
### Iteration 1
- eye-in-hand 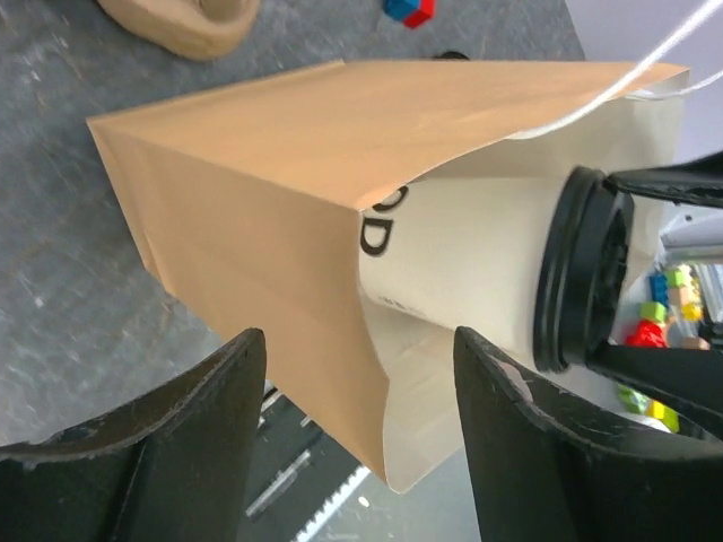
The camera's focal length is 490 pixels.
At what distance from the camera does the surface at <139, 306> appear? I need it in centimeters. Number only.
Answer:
36.2
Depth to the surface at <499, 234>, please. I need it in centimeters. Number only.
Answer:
19.4
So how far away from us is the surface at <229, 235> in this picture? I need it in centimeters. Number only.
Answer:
19.6
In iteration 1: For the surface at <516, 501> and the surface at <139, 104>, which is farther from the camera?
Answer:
surface at <139, 104>

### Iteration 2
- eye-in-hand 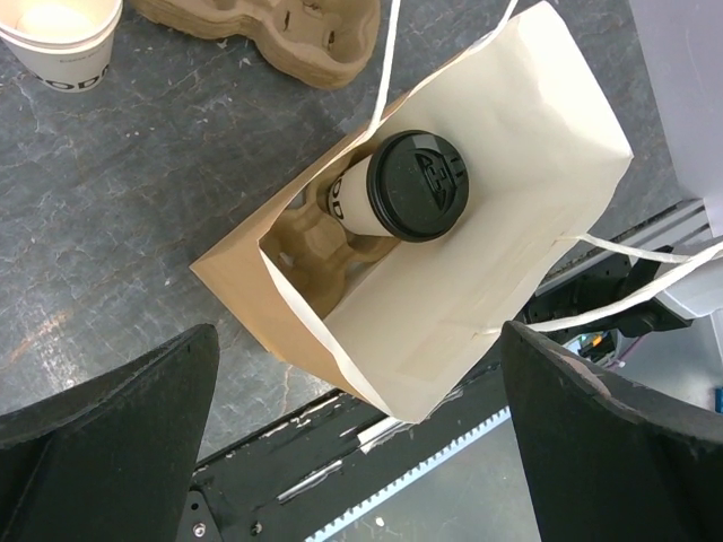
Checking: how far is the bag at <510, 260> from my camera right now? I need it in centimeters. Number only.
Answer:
30.3
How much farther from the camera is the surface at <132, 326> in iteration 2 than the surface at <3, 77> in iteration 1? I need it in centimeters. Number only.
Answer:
10.2
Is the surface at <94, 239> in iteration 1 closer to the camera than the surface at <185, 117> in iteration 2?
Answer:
Yes.
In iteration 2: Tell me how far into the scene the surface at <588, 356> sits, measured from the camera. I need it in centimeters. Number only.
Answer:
64.8
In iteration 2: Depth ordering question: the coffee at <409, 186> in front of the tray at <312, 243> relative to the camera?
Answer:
Yes.
